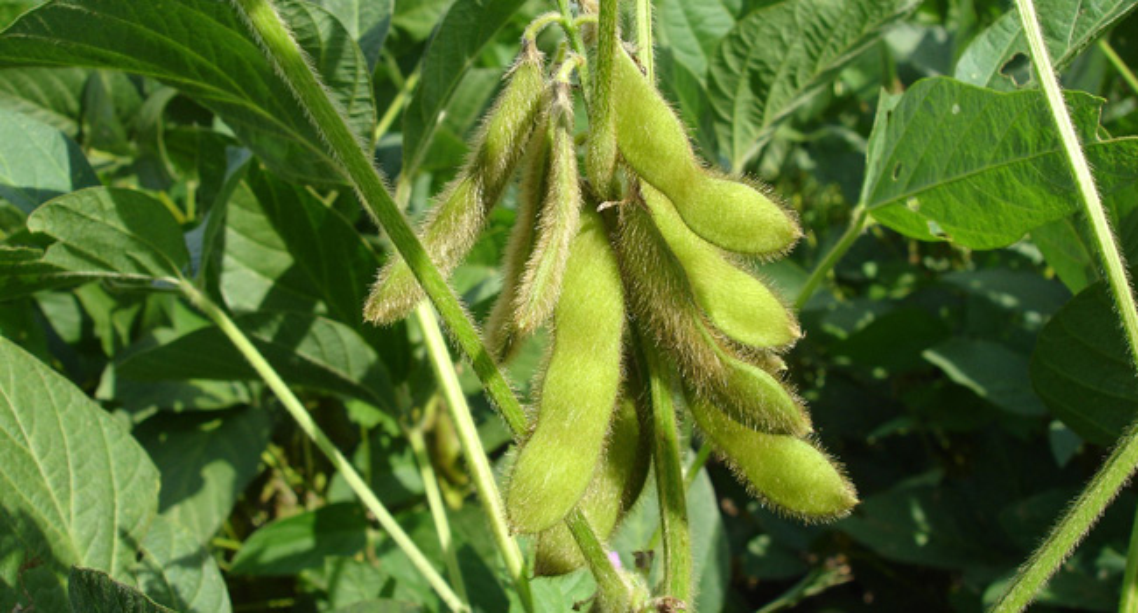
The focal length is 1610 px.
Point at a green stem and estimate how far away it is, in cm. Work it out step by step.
Location: (669, 480)
Edges: (653, 347), (683, 601)
Size in pixels = √((683 − 653)² + (601 − 347)²) = 256 px
Real size ≈ 4.2 cm
Distance from the camera = focal length × real size / size in pixels = 1610 × 4.2 / 256 = 26.4 cm
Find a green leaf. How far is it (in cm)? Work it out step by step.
Location: (280, 347)
Edges: (123, 354), (386, 368)
Size in pixels = √((386 − 123)² + (368 − 354)²) = 263 px
Real size ≈ 5.8 cm
Distance from the camera = focal length × real size / size in pixels = 1610 × 5.8 / 263 = 35.5 cm
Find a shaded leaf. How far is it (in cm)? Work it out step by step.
Location: (303, 542)
Edges: (231, 566), (366, 521)
Size in pixels = √((366 − 231)² + (566 − 521)²) = 142 px
Real size ≈ 3.5 cm
Distance from the camera = focal length × real size / size in pixels = 1610 × 3.5 / 142 = 39.7 cm
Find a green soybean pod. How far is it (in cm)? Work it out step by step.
Location: (573, 387)
Edges: (538, 531), (597, 216)
Size in pixels = √((597 − 538)² + (531 − 216)²) = 320 px
Real size ≈ 5.0 cm
Distance from the camera = focal length × real size / size in pixels = 1610 × 5.0 / 320 = 25.2 cm
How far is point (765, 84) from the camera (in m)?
0.365
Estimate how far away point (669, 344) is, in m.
0.260
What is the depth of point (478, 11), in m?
0.314
